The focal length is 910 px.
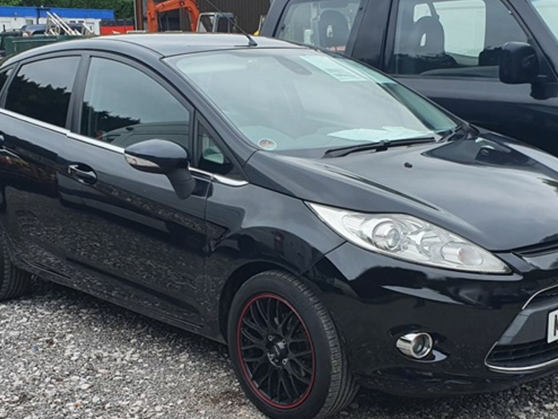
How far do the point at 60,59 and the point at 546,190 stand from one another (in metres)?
2.92

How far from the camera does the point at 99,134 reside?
16.1 feet

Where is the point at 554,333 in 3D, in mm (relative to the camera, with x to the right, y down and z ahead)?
(1146, 515, 3739)

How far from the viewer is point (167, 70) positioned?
15.3ft

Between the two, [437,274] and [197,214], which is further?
[197,214]

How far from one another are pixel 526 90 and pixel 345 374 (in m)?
2.69

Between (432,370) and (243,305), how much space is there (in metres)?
0.92

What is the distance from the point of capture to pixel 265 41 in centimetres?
542

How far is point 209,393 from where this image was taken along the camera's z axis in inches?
171

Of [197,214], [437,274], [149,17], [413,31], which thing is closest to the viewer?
[437,274]

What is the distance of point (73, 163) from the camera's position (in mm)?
4922

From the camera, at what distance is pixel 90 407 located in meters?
4.26

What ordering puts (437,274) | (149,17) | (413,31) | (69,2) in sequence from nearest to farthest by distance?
(437,274) < (413,31) < (149,17) < (69,2)

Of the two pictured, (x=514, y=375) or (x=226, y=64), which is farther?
(x=226, y=64)

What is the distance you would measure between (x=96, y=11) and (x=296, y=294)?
175ft

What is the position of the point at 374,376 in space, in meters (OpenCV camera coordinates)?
(0.39, 0.69, 3.69)

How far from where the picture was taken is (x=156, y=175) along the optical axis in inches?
177

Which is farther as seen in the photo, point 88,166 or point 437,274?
point 88,166

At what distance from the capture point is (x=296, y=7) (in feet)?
22.8

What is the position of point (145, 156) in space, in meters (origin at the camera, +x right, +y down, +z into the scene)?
(-0.61, -0.24, 4.22)

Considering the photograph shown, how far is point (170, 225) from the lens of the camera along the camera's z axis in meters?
4.38

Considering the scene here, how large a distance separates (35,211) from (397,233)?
2.43 metres

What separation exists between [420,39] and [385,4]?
0.37m
